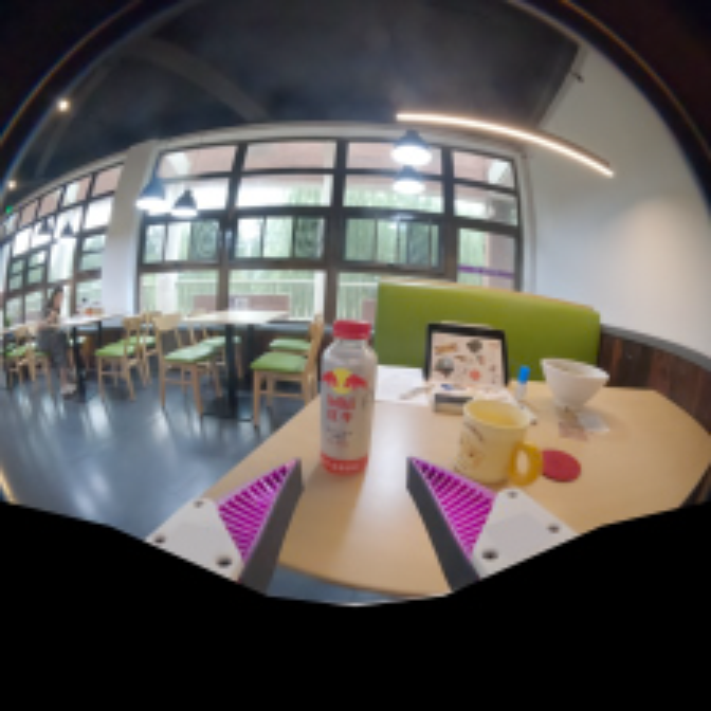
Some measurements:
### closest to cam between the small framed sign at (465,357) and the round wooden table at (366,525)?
The round wooden table, by the look of it.

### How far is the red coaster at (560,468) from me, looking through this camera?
Estimated at 1.0 feet.

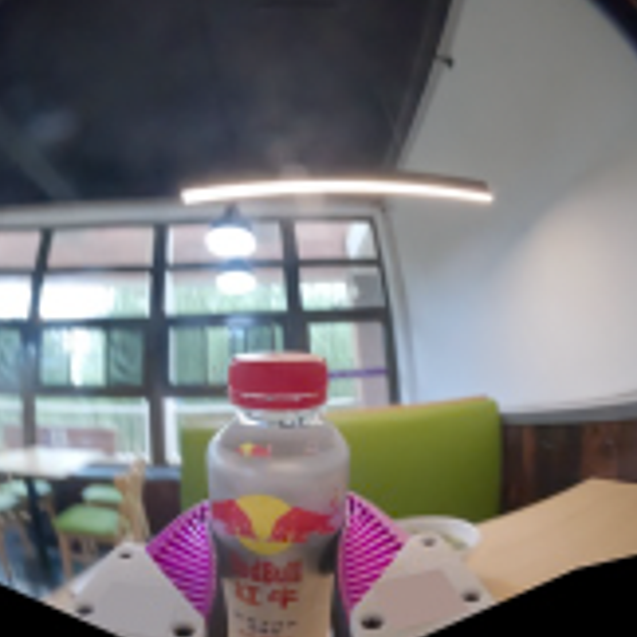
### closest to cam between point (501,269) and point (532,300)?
Point (532,300), by the look of it.

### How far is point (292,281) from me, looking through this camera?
Estimated at 11.4 feet.

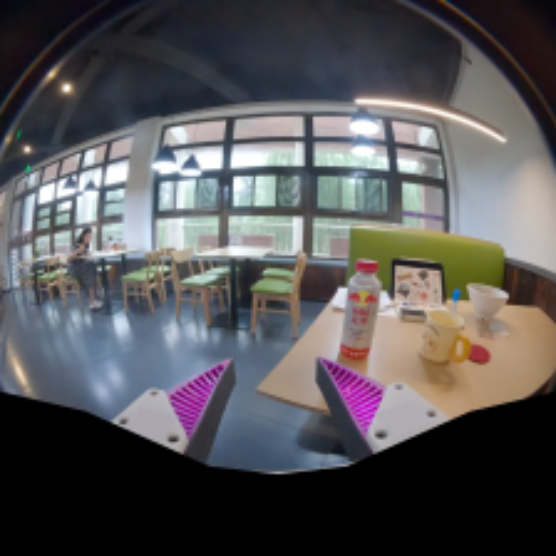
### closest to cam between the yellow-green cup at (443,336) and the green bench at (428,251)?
The yellow-green cup, by the look of it.

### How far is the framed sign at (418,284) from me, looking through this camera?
Estimated at 2.4 feet.

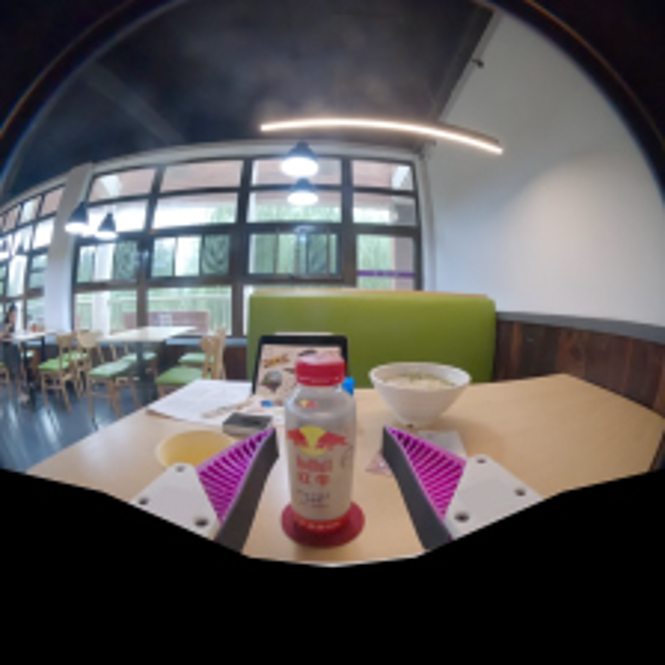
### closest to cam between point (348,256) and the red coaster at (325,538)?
The red coaster at (325,538), by the look of it.

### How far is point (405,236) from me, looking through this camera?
Estimated at 10.4 feet.

